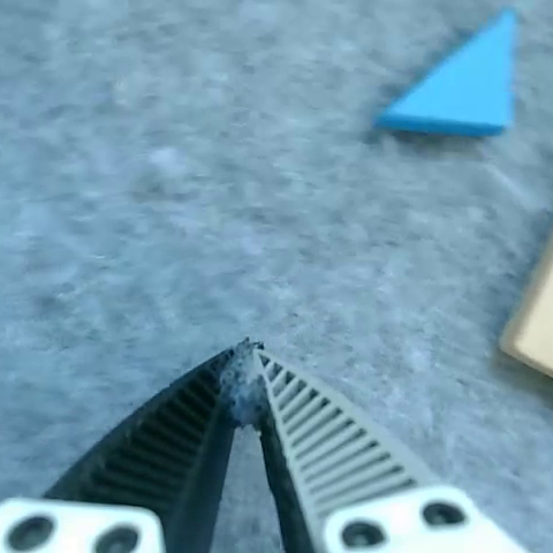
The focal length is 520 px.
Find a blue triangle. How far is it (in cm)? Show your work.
Pixel: (466, 97)
Edge pixels: (441, 62), (498, 131)
Size in the image = sqrt((498 - 441)**2 + (131 - 62)**2) = 89 px
True size ~ 2.3 cm
Depth = focal length * true size / size in the image = 520 * 2.3 / 89 = 13.4 cm
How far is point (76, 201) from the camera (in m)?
0.130
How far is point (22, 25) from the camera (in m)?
0.133
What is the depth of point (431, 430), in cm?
13.2
